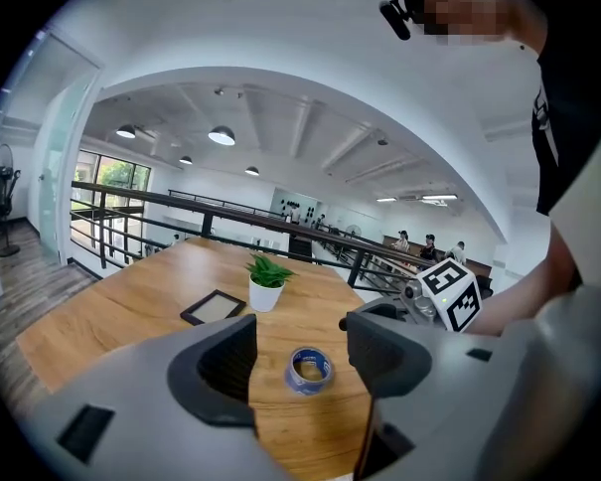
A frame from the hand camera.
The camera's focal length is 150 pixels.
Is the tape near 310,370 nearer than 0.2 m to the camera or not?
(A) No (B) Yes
A
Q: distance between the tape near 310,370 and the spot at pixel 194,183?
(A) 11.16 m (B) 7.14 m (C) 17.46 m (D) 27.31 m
B
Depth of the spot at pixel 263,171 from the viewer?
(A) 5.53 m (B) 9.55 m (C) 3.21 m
A
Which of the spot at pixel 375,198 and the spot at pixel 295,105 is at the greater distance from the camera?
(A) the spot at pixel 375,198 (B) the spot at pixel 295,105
A
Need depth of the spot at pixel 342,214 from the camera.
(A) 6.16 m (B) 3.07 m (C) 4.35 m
A
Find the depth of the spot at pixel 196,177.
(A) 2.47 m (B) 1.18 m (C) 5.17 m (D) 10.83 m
C
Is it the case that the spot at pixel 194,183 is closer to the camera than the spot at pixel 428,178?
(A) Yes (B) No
B
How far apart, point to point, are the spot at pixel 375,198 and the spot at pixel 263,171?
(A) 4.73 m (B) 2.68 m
A
